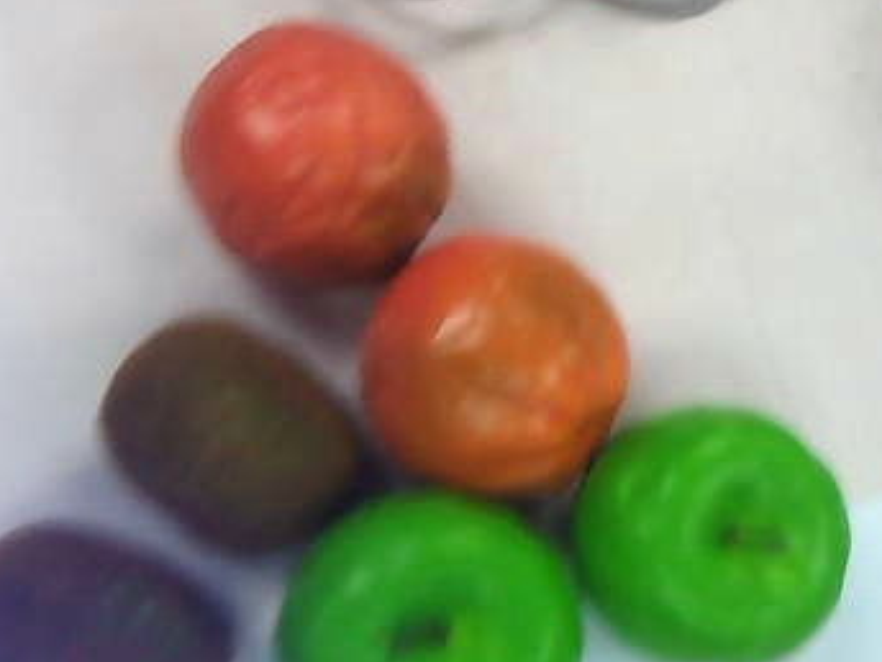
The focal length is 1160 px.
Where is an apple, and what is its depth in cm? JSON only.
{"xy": [711, 534], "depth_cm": 31.0}
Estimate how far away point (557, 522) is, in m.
0.35
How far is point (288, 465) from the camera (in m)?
0.31
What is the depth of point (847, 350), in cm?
40.4
